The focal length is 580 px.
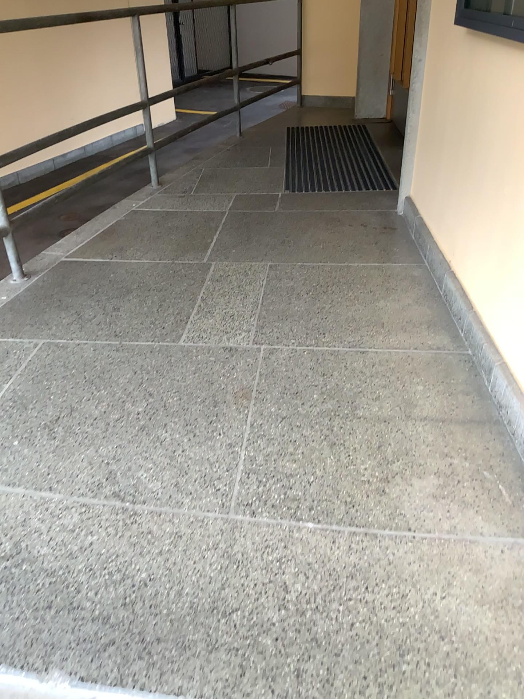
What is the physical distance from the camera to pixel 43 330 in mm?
2070

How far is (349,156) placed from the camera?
404cm

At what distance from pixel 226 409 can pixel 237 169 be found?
8.30 ft

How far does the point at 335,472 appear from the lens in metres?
1.43

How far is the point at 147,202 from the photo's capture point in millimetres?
3291

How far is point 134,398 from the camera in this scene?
171 centimetres

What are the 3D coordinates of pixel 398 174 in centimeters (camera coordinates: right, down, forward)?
(84, -102, 354)

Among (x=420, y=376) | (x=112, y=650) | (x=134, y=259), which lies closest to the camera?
(x=112, y=650)

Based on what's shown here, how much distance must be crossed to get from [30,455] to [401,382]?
3.47 ft

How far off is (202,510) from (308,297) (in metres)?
1.10

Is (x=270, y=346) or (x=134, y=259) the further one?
(x=134, y=259)

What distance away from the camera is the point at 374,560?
3.96 ft

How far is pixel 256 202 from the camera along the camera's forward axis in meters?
3.23

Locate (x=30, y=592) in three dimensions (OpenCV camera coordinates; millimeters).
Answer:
(-466, 505, 1172)

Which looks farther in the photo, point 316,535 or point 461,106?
point 461,106

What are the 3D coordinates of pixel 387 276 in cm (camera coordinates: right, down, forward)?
(52, -27, 238)

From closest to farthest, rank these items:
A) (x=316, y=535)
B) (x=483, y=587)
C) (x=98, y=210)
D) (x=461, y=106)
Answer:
(x=483, y=587), (x=316, y=535), (x=461, y=106), (x=98, y=210)

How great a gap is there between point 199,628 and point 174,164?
3.38 meters

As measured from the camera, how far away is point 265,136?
4594 mm

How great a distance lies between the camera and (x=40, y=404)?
1.70m

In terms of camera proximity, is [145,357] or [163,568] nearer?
[163,568]

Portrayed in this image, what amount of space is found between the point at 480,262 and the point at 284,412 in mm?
815

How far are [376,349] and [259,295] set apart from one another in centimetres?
57
